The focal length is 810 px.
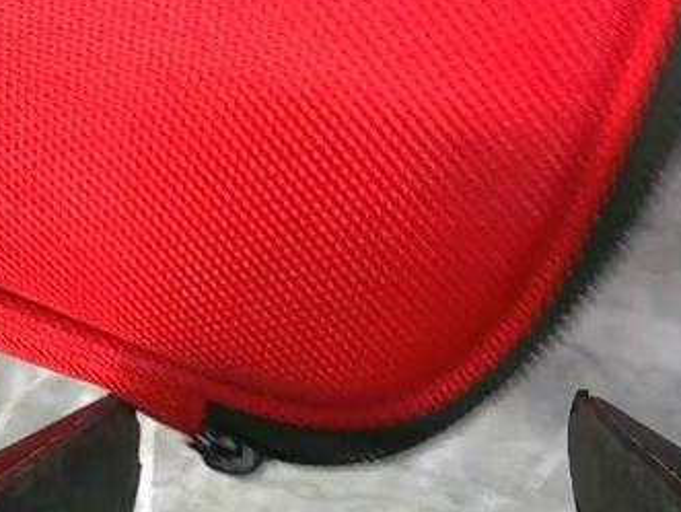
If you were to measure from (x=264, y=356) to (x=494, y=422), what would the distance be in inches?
4.37

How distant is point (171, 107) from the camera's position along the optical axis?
11.6 centimetres

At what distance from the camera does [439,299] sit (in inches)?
4.57

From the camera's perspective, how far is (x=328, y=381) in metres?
0.12

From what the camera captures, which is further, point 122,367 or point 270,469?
point 270,469

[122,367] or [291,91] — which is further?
[122,367]

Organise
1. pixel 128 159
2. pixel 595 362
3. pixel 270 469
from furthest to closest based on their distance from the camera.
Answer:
pixel 270 469 > pixel 595 362 > pixel 128 159

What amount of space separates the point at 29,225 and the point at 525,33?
0.08m

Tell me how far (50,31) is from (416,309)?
2.54 inches

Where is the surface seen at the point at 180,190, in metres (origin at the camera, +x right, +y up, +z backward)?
(-0.023, 0.009, -0.118)

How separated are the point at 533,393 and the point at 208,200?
4.97 inches

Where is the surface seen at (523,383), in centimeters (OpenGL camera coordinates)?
(4.9, -3.4, -21.2)

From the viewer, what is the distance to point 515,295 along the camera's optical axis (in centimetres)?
11.5

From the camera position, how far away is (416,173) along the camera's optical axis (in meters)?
0.11

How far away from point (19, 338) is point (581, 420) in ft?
0.32

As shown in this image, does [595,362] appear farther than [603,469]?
Yes

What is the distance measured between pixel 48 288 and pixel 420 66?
6.9 centimetres

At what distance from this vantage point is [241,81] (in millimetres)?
113

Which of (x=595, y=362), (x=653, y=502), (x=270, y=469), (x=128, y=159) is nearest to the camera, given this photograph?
(x=653, y=502)

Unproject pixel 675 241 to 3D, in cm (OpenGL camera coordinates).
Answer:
(8.4, 0.4, -19.8)

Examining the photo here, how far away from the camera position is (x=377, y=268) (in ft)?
0.38

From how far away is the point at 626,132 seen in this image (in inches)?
4.25

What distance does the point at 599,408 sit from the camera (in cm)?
13.1
